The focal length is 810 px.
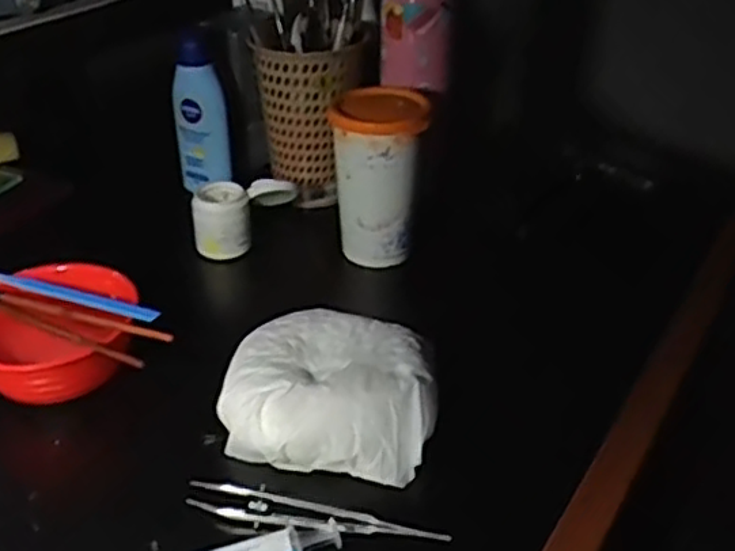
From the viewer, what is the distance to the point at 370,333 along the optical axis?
511 mm

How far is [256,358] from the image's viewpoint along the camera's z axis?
0.489 m

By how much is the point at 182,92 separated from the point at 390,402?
0.368 metres

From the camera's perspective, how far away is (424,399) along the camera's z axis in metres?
0.467

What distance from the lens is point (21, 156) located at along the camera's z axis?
0.789 meters

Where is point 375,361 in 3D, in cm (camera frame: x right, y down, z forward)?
(0.5, 5.2, 48.6)

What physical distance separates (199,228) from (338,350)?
20.4cm

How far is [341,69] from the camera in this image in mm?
653

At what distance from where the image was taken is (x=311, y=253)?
2.206ft

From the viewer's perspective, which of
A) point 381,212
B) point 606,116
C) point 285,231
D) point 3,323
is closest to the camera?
point 3,323

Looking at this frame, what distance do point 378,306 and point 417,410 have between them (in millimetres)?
216

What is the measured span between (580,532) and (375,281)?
1.004 ft

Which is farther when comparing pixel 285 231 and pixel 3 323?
pixel 285 231

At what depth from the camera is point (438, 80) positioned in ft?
2.205

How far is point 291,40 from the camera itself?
0.690m

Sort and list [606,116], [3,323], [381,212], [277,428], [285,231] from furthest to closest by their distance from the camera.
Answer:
[606,116]
[285,231]
[381,212]
[3,323]
[277,428]

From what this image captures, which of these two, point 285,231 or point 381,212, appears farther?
point 285,231

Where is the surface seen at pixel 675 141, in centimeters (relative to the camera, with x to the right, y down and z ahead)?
(37.8, -16.4, 101.2)

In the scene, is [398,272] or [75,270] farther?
[398,272]

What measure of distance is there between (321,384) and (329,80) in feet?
0.950

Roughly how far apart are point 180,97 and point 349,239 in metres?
0.202

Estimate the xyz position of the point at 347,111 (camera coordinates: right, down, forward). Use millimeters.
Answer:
(-15, -118, 587)

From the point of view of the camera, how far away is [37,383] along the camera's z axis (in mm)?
483
